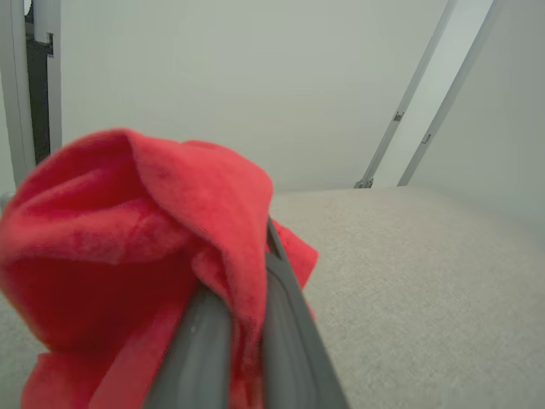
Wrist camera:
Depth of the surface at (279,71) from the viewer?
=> Approx. 675 mm
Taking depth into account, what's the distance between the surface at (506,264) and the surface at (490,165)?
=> Approx. 570 mm
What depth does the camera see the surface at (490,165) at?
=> Approx. 879 mm
